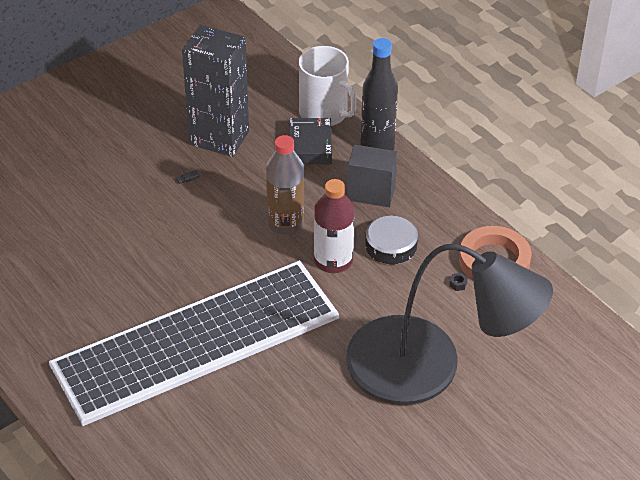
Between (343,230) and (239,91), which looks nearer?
(343,230)

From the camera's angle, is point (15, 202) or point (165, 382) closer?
point (165, 382)

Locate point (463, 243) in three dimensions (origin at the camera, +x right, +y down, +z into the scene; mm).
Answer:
(234, 6, 2417)

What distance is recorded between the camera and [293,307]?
7.644 ft

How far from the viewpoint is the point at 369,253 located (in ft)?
7.945

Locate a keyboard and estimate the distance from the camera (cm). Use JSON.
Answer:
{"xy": [191, 342], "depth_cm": 228.0}

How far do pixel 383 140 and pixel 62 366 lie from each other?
0.691 metres

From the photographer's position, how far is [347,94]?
2636 mm

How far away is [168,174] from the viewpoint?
8.390 feet

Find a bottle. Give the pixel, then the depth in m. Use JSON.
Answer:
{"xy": [285, 188], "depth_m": 2.383}

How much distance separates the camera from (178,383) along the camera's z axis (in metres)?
2.237

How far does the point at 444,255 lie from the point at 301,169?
276mm

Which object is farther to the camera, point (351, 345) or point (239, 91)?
point (239, 91)

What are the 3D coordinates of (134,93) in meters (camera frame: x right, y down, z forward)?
(-0.337, -0.266, 2.701)

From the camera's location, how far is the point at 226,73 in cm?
245.0

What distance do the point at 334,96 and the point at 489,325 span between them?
0.675 meters

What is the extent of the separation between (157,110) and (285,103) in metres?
0.231

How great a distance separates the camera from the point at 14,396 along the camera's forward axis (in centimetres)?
222.8

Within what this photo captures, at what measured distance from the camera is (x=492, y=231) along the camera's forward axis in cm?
243.6
